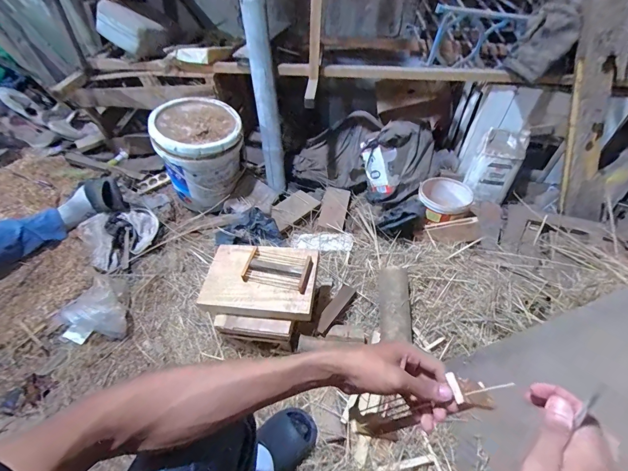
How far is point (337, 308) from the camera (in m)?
0.898
